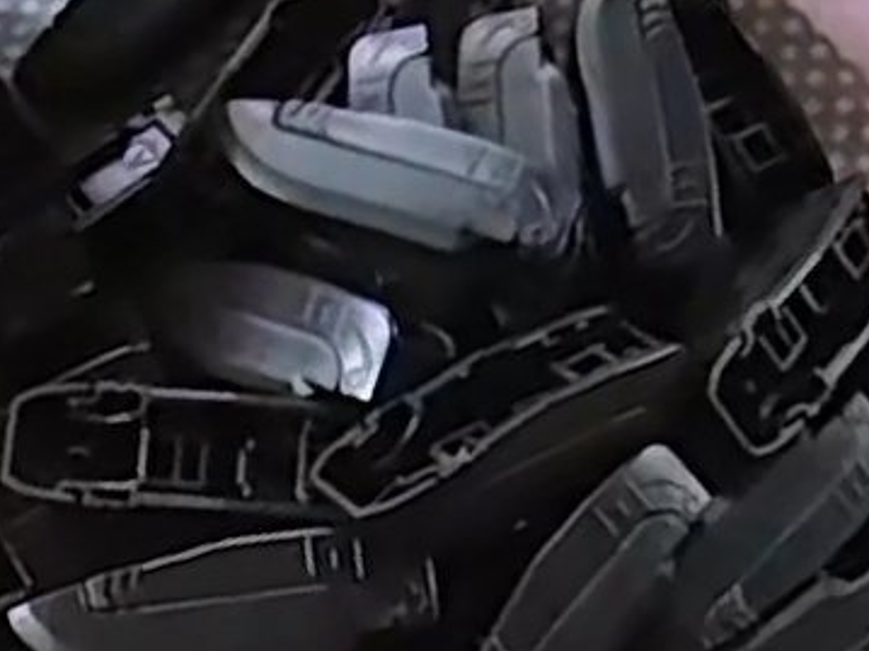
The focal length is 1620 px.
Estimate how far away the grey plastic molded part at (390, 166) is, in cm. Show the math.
Edge pixels: (225, 125), (557, 223)
Real size ~ 4.9 cm
Apparent size = sqrt((557 - 225)**2 + (223 - 125)**2) = 346 px
Distance = focal length * real size / apparent size = 1620 * 4.9 / 346 = 22.9 cm
